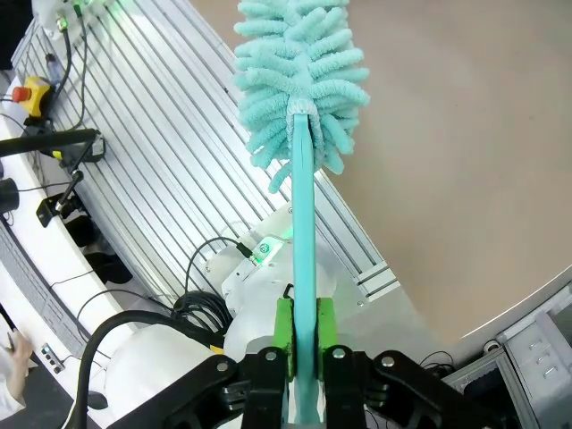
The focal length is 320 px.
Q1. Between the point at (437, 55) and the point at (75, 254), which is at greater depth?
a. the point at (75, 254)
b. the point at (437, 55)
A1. a

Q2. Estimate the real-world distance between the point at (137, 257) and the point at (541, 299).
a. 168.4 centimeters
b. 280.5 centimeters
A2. a

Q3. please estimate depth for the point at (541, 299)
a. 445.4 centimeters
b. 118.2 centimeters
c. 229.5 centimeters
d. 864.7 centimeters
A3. b

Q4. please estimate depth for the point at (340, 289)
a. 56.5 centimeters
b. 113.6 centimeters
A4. a

